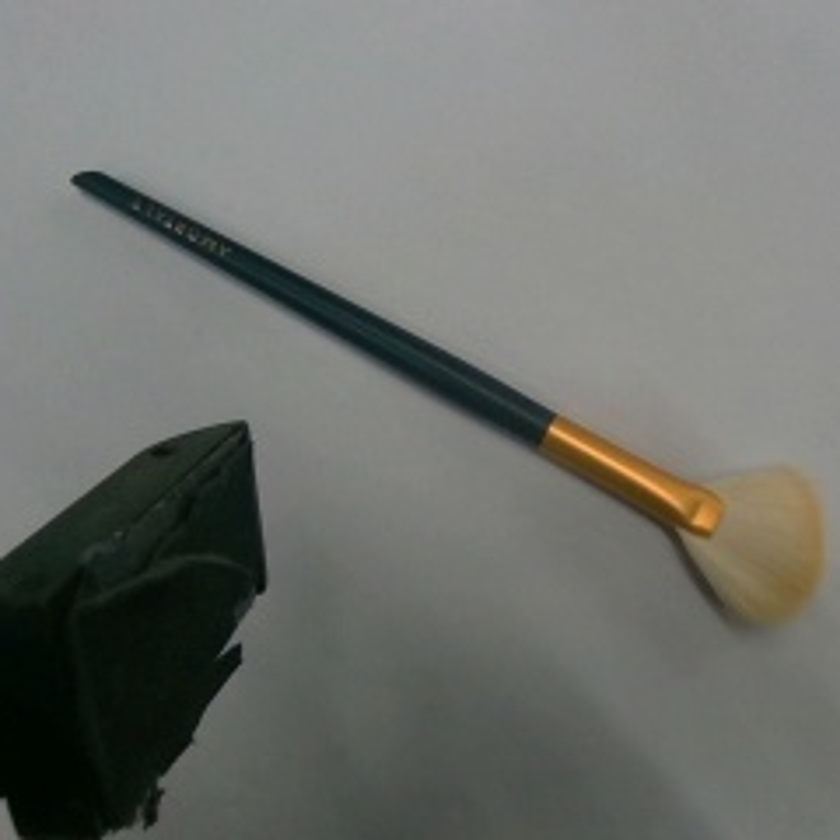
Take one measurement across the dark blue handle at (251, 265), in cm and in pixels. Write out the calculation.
Actual size ≈ 10.8 cm
Opposite edges: (85, 172), (543, 429)
Apparent size = √((543 − 85)² + (429 − 172)²) = 525 px
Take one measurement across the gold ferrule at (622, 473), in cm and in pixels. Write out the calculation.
Actual size ≈ 3.5 cm
Opposite edges: (547, 436), (719, 522)
Apparent size = √((719 − 547)² + (522 − 436)²) = 192 px
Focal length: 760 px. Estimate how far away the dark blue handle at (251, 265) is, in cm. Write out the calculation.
Distance = focal length × actual size / apparent size = 760 × 10.8 / 525 = 15.6 cm
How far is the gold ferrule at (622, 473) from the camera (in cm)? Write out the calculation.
Distance = focal length × actual size / apparent size = 760 × 3.5 / 192 = 13.9 cm
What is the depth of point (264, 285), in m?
0.152
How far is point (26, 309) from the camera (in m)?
0.154
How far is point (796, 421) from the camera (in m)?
0.149
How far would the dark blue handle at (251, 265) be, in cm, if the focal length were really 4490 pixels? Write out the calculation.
Distance = focal length × actual size / apparent size = 4490 × 10.8 / 525 = 92.4 cm
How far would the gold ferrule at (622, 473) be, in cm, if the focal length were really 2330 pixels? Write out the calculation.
Distance = focal length × actual size / apparent size = 2330 × 3.5 / 192 = 42.5 cm
